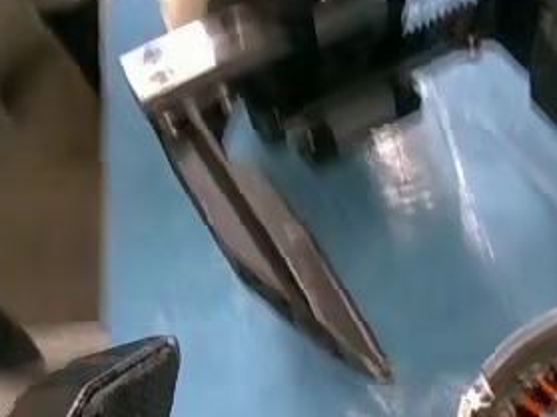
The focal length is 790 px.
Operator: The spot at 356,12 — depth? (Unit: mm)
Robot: 180
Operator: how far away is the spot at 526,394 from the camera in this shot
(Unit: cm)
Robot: 18.3
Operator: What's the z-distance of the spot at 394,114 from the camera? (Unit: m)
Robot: 0.205
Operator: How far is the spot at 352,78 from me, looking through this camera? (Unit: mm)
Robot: 199
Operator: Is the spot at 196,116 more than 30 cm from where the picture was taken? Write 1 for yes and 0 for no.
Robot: 0
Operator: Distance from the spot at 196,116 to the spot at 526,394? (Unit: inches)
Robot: 4.0
